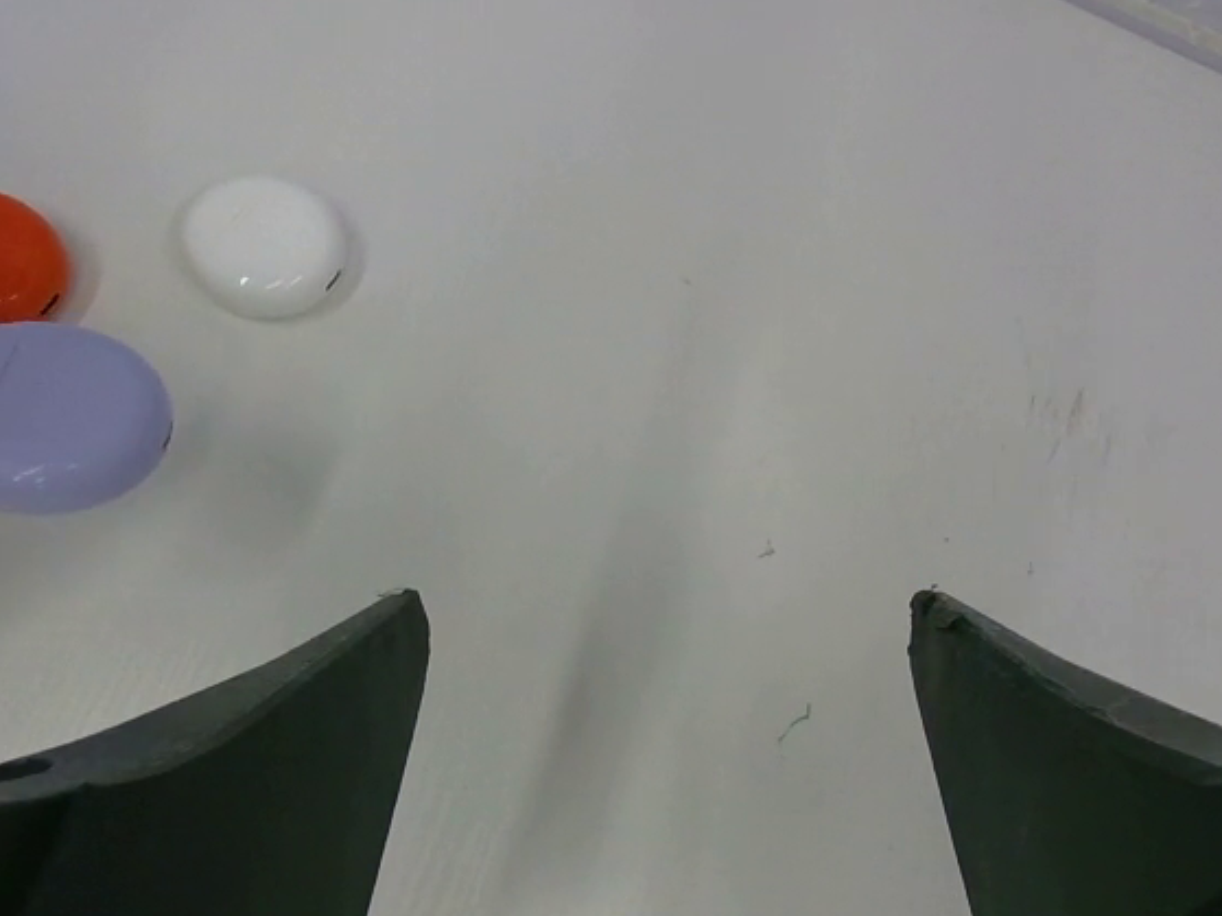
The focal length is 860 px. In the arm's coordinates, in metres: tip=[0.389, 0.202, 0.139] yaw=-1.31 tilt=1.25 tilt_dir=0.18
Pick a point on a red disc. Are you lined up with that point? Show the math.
Red disc: pixel (25, 269)
Going straight down, the gripper lands at: (573, 704)
Gap right in the picture ≈ -0.169 m
Gap up in the picture ≈ 0.118 m
Picture right, in the arm's axes = (cos(yaw), sin(yaw)) = (cos(-1.31), sin(-1.31)) = (0.258, -0.966)
Picture up, in the arm's axes = (-sin(yaw), cos(yaw)) = (0.966, 0.258)
Move = gap right × picture right + gap up × picture up = -0.169 × (0.258, -0.966) + 0.118 × (0.966, 0.258) = (0.070, 0.194) m
New position = tip + move = (0.389, 0.202) + (0.070, 0.194) = (0.459, 0.396) m
Distance to move = √(0.070² + 0.194²) = 0.206 m
Lined up (within 0.02 m)? 0.206 ≥ 0.02, so no
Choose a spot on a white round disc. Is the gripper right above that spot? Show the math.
White round disc: pixel (263, 237)
Going straight down, the gripper lands at: (573, 704)
Gap right in the picture ≈ -0.107 m
Gap up in the picture ≈ 0.138 m
Picture right, in the arm's axes = (cos(yaw), sin(yaw)) = (cos(-1.31), sin(-1.31)) = (0.258, -0.966)
Picture up, in the arm's axes = (-sin(yaw), cos(yaw)) = (0.966, 0.258)
Move = gap right × picture right + gap up × picture up = -0.107 × (0.258, -0.966) + 0.138 × (0.966, 0.258) = (0.106, 0.139) m
New position = tip + move = (0.389, 0.202) + (0.106, 0.139) = (0.495, 0.341) m
Distance to move = √(0.106² + 0.139²) = 0.175 m
Lined up (within 0.02 m)? 0.175 ≥ 0.02, so no
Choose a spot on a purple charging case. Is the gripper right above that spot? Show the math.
Purple charging case: pixel (73, 405)
Going straight down, the gripper lands at: (573, 704)
Gap right in the picture ≈ -0.121 m
Gap up in the picture ≈ 0.049 m
Picture right, in the arm's axes = (cos(yaw), sin(yaw)) = (cos(-1.31), sin(-1.31)) = (0.258, -0.966)
Picture up, in the arm's axes = (-sin(yaw), cos(yaw)) = (0.966, 0.258)
Move = gap right × picture right + gap up × picture up = -0.121 × (0.258, -0.966) + 0.049 × (0.966, 0.258) = (0.016, 0.130) m
New position = tip + move = (0.389, 0.202) + (0.016, 0.130) = (0.405, 0.332) m
Distance to move = √(0.016² + 0.130²) = 0.131 m
Lined up (within 0.02 m)? 0.131 ≥ 0.02, so no
